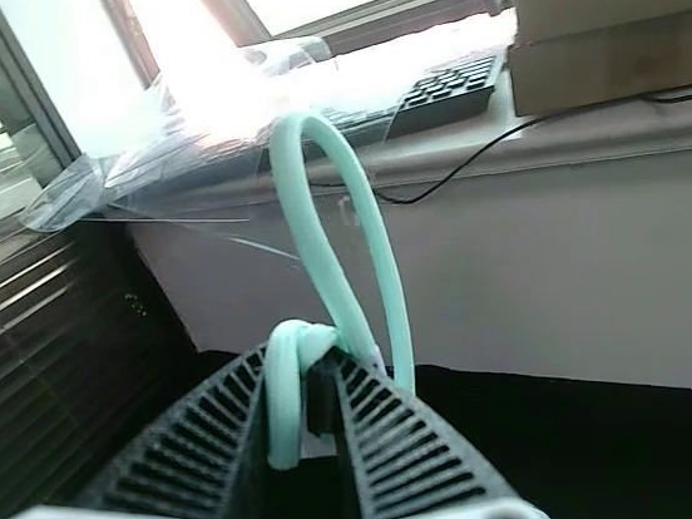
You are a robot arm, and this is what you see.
Work out how much farther the point at (332, 44) lies from the camera than the point at (90, 434) does.
19.7 centimeters
I want to know how far the point at (97, 394) is from the camera.
76.6 centimeters
Which is at less depth: the point at (395, 425) or the point at (471, 251)?
the point at (395, 425)
